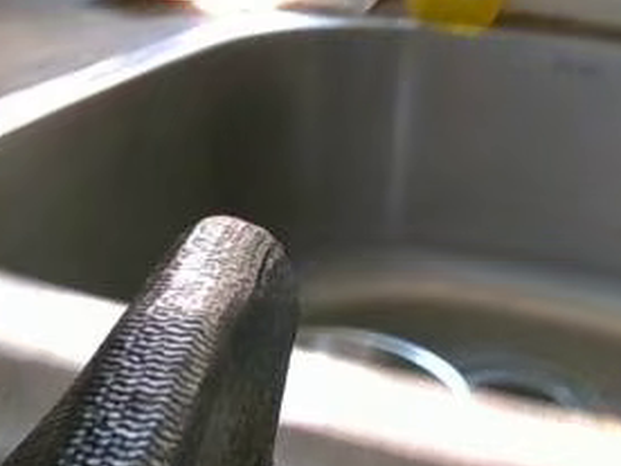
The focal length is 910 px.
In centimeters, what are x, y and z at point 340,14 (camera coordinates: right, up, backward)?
(2.2, 15.4, -63.8)

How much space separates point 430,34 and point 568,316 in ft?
0.725

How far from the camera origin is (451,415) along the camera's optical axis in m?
0.205

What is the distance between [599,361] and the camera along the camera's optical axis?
0.602 metres

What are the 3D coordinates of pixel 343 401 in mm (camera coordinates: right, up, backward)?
(8, -38, -210)

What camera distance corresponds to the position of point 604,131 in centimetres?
60.6

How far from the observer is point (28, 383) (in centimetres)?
21.4

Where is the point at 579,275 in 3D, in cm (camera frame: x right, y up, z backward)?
(19.5, -3.1, -64.6)

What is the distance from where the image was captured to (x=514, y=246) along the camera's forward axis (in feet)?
2.162

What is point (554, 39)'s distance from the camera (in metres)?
0.613

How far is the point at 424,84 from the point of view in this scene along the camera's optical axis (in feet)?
2.071

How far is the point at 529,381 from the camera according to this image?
23.24 inches

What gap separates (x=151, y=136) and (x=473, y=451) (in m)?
0.333

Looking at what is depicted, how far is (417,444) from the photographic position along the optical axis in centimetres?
19.6

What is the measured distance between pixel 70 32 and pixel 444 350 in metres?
0.308

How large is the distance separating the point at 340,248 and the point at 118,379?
58.2 cm
